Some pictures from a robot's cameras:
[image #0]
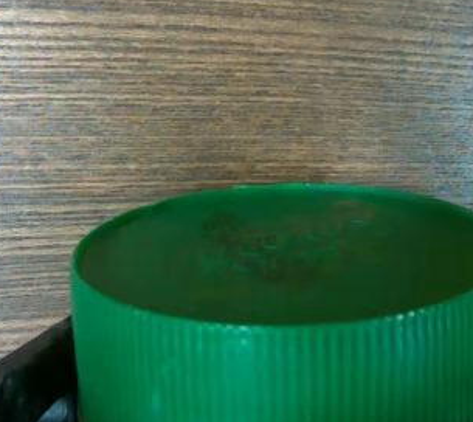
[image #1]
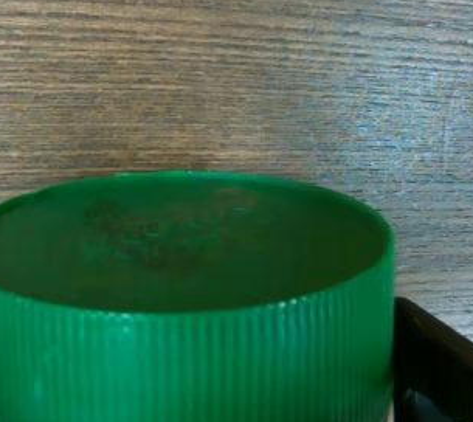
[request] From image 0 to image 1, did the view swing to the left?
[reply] no
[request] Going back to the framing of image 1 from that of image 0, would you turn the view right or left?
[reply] right
